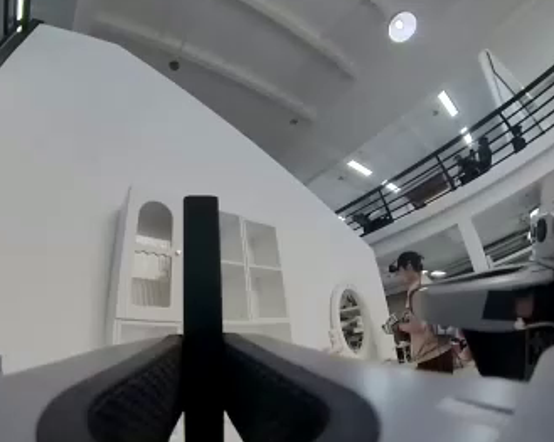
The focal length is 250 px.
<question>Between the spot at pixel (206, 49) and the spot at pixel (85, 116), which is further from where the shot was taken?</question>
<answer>spot at pixel (206, 49)</answer>
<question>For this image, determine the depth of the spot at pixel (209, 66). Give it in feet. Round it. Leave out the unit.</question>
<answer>14</answer>
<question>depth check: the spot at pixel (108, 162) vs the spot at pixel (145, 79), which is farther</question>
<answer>spot at pixel (145, 79)</answer>
